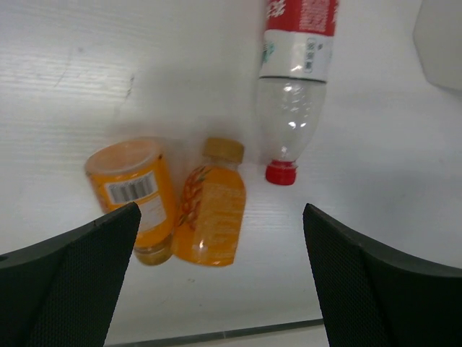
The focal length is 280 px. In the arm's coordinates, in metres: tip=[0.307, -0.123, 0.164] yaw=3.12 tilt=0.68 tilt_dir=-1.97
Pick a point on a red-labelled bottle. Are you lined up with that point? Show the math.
Red-labelled bottle: pixel (300, 25)
Where the gripper would land if it went straight down: (183, 156)
Offset right in the image: about 0.090 m
Offset up in the image: about 0.114 m
Image right, in the arm's axes = (cos(yaw), sin(yaw)) = (cos(3.12), sin(3.12)) = (-1.000, 0.022)
Image up, in the arm's axes = (-sin(yaw), cos(yaw)) = (-0.022, -1.000)
Move = offset right * image right + offset up * image up = 0.090 * (-1.000, 0.022) + 0.114 * (-0.022, -1.000) = (-0.093, -0.112) m
New position = tip + move = (0.307, -0.123) + (-0.093, -0.112) = (0.214, -0.235) m
Distance to move = sqrt((-0.093)^2 + (-0.112)^2) = 0.146 m
Lined up (within 0.02 m)? 0.146 >= 0.02, so no
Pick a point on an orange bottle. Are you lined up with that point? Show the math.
Orange bottle: pixel (206, 235)
Where the gripper would land if it went straight down: (183, 156)
Offset right in the image: about 0.009 m
Offset up in the image: about -0.058 m
Image right, in the arm's axes = (cos(yaw), sin(yaw)) = (cos(3.12), sin(3.12)) = (-1.000, 0.022)
Image up, in the arm's axes = (-sin(yaw), cos(yaw)) = (-0.022, -1.000)
Move = offset right * image right + offset up * image up = 0.009 * (-1.000, 0.022) + (-0.058) * (-0.022, -1.000) = (-0.008, 0.058) m
New position = tip + move = (0.307, -0.123) + (-0.008, 0.058) = (0.299, -0.065) m
Distance to move = sqrt((-0.008)^2 + 0.058^2) = 0.059 m
Lined up (within 0.02 m)? 0.059 >= 0.02, so no
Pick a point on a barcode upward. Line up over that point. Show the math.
Barcode upward: pixel (125, 191)
Where the gripper would land if it went straight down: (183, 156)
Offset right in the image: about -0.053 m
Offset up in the image: about -0.012 m
Image right, in the arm's axes = (cos(yaw), sin(yaw)) = (cos(3.12), sin(3.12)) = (-1.000, 0.022)
Image up, in the arm's axes = (-sin(yaw), cos(yaw)) = (-0.022, -1.000)
Move = offset right * image right + offset up * image up = -0.053 * (-1.000, 0.022) + (-0.012) * (-0.022, -1.000) = (0.053, 0.011) m
New position = tip + move = (0.307, -0.123) + (0.053, 0.011) = (0.360, -0.112) m
Distance to move = sqrt(0.053^2 + 0.011^2) = 0.054 m
Lined up already (within 0.02 m)? 0.054 >= 0.02, so no
